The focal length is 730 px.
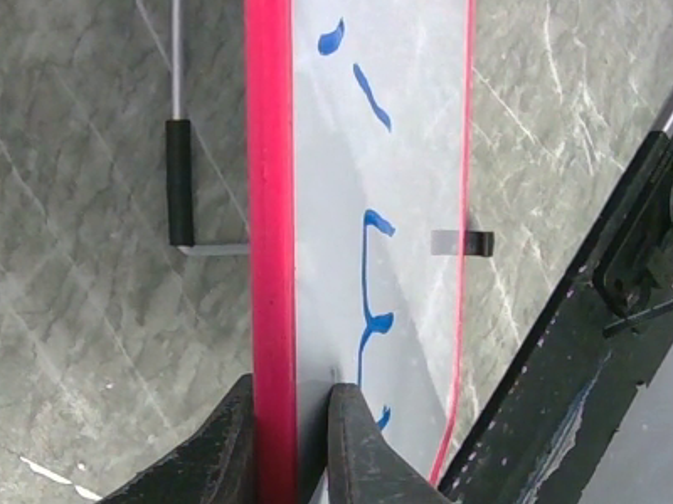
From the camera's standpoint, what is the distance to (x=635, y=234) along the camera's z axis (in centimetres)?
48.3

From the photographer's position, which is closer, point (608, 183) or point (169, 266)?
point (169, 266)

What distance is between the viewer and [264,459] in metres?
0.115

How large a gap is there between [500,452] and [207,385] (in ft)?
0.685

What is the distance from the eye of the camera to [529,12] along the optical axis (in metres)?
0.419

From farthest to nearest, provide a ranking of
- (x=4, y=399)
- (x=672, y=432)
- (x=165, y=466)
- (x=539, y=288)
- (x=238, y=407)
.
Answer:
(x=672, y=432), (x=539, y=288), (x=4, y=399), (x=238, y=407), (x=165, y=466)

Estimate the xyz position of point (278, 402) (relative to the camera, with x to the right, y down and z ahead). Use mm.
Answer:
(-9, 24, 115)

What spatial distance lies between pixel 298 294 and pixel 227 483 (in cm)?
3.6

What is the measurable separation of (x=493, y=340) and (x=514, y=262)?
4.8 centimetres

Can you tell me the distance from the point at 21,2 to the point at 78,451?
0.178 meters

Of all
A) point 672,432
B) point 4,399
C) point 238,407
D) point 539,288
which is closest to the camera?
point 238,407

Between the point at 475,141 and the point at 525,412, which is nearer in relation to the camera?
the point at 475,141

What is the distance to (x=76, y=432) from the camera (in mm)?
298

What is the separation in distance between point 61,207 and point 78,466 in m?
0.109

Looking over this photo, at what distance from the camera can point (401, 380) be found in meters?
0.226

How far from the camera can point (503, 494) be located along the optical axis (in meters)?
0.452

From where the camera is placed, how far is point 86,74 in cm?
28.8

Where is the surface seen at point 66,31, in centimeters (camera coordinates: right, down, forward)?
(-10.3, -8.4, 28.2)

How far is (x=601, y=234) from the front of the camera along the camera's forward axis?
0.474 metres

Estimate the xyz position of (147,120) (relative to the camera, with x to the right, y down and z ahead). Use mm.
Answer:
(-78, -54, 303)

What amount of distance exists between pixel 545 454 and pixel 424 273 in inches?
10.42

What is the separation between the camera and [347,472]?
9.3 centimetres

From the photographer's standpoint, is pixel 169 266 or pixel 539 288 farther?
pixel 539 288
